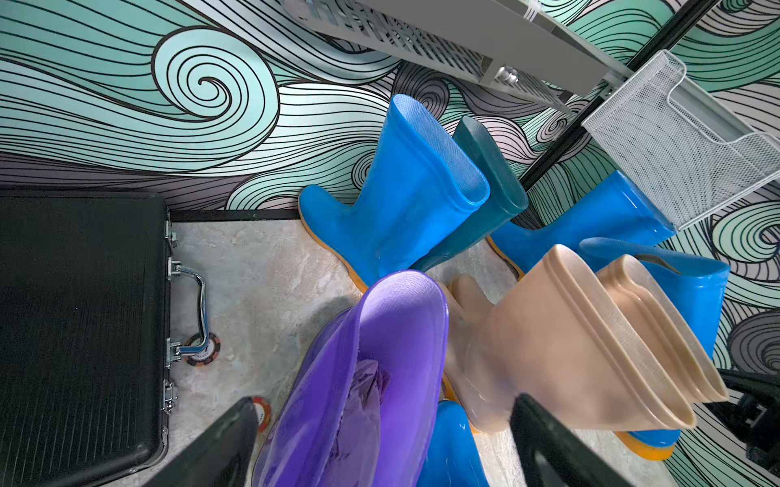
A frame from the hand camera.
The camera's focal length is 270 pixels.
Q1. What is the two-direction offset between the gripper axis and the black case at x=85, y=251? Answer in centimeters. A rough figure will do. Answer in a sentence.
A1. The alignment correction needed for the black case at x=85, y=251 in gripper coordinates is 33 cm to the left and 5 cm down.

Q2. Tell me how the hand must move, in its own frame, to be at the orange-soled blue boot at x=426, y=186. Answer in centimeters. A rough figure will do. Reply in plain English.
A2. Looks like 5 cm to the right, 1 cm up and 24 cm forward.

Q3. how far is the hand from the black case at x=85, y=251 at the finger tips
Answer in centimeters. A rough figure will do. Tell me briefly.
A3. 39 cm away.

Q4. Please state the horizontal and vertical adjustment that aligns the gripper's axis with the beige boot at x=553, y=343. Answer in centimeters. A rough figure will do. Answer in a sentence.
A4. To line the gripper up with the beige boot at x=553, y=343 in its own frame, it should move 18 cm to the right and 12 cm down.

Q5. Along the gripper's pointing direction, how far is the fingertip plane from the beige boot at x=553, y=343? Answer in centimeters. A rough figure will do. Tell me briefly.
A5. Around 15 cm forward.

